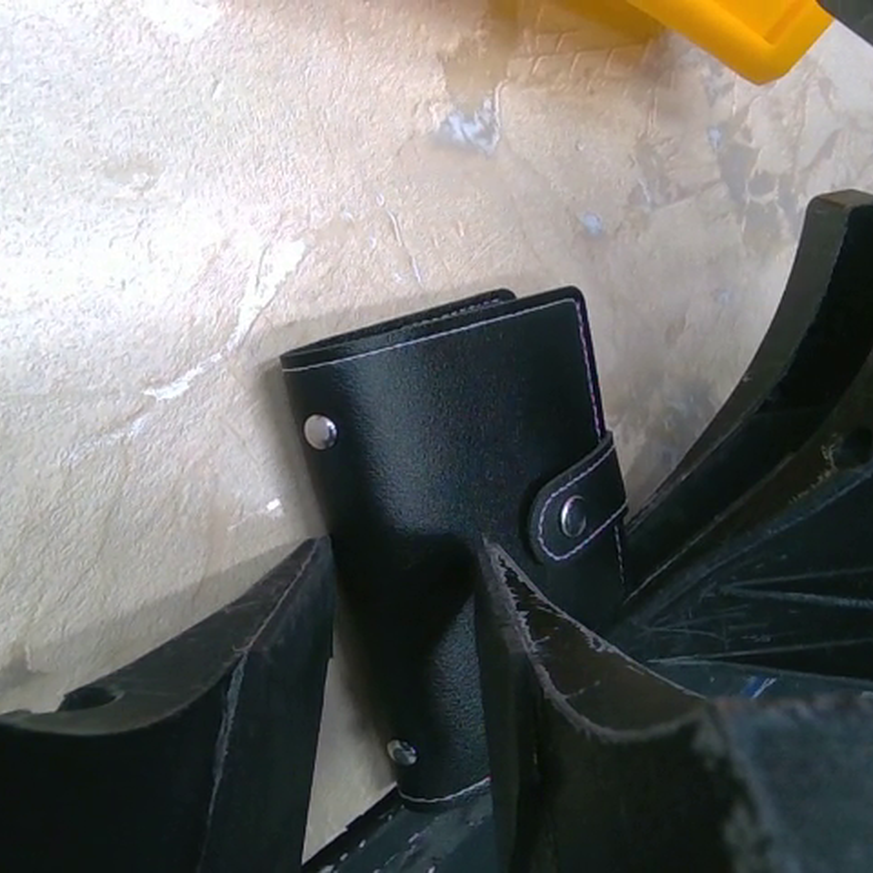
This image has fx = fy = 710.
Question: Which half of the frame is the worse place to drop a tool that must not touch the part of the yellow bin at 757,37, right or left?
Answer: Right.

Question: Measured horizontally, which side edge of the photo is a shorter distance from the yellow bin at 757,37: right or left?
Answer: Right.

